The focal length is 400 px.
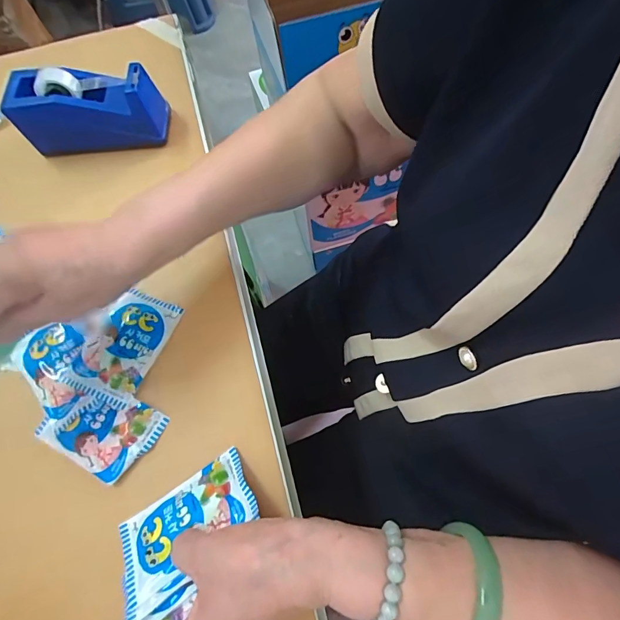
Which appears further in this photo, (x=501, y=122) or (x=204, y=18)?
(x=204, y=18)

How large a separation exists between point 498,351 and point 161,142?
0.419m

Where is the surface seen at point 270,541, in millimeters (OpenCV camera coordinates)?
(-23, 135, 233)

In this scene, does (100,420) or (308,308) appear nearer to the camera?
(100,420)

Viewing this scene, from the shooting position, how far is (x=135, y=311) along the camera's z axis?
0.378 m

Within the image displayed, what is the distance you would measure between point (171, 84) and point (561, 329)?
0.637 meters

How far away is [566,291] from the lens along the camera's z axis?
7.67 inches

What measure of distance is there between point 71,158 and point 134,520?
401 millimetres

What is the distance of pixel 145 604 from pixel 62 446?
14.9 cm

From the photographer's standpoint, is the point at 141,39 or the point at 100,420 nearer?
the point at 100,420

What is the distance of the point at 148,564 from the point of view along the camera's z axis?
28.0 centimetres

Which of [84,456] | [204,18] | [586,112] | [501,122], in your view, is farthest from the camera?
[204,18]

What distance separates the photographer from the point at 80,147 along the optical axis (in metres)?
0.463

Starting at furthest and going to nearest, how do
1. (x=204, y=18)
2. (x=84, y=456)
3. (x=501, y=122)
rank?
(x=204, y=18), (x=84, y=456), (x=501, y=122)

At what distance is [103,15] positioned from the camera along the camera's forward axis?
62.75 inches

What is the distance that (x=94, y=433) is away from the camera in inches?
13.33

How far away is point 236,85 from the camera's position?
1.393 meters

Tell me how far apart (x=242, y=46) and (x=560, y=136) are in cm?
156.7

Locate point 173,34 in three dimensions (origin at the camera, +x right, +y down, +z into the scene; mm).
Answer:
(-182, -367, 535)

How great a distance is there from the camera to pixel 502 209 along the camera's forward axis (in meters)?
0.213

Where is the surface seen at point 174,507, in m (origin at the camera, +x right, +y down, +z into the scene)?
(-0.102, 0.150, 0.305)

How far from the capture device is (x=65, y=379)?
356 mm

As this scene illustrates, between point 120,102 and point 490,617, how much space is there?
1.735 ft
